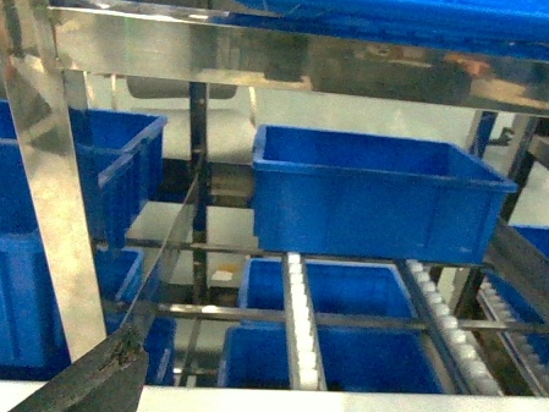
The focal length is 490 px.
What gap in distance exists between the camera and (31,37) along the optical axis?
1.009 ft

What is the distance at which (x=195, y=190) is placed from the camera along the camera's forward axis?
105.1 cm

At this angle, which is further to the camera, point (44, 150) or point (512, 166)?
point (512, 166)

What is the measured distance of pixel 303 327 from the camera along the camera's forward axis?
0.678 metres

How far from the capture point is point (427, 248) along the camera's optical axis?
2.941 feet

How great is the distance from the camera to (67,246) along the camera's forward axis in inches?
15.32

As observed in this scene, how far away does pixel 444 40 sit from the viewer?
1.049ft

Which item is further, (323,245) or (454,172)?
(454,172)

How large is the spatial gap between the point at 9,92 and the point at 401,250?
2.347ft

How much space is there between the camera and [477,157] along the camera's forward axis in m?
1.095

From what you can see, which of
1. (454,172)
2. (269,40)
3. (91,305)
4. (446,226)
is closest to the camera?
(269,40)

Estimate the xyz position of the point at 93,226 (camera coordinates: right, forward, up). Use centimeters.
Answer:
(-14.0, 39.1, -1.7)

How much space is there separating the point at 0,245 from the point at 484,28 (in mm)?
456

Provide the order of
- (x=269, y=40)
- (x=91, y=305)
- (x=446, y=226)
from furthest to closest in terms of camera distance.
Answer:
(x=446, y=226) > (x=91, y=305) > (x=269, y=40)

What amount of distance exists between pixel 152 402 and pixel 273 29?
35.5cm

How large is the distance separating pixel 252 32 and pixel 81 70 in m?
0.111

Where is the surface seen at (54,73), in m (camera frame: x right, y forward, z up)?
(-0.137, 0.320, 0.082)

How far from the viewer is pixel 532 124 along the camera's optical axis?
102.2 cm

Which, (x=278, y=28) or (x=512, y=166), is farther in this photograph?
(x=512, y=166)

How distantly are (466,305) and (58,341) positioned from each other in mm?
1043

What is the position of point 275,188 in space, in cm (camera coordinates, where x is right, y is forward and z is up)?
(0.3, 83.9, 2.8)

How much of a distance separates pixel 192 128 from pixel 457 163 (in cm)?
57.7

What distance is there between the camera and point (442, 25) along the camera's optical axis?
0.308m
